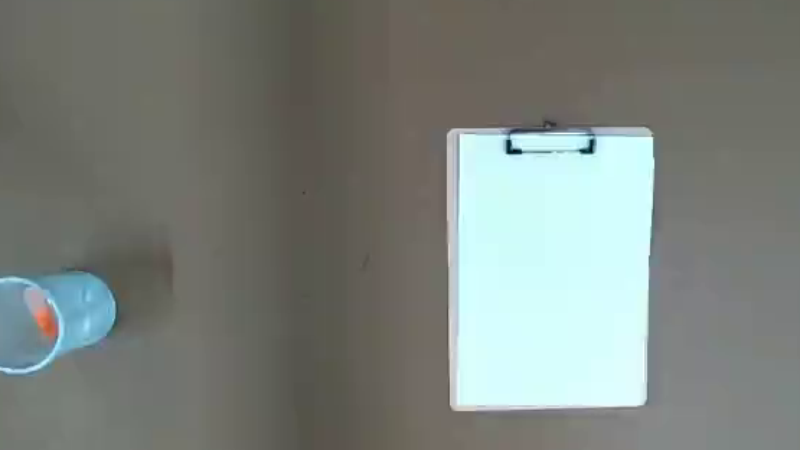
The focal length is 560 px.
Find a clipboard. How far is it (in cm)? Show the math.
Location: (552, 267)
Opposite edges: (550, 129), (550, 408)
Size in pixels = 408 - 129 = 279 px
True size: about 30.7 cm
Distance from the camera = focal length * true size / size in pixels = 560 * 30.7 / 279 = 61.6 cm
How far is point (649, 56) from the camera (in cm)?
59.2
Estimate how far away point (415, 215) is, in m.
0.602
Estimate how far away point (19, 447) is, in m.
0.615
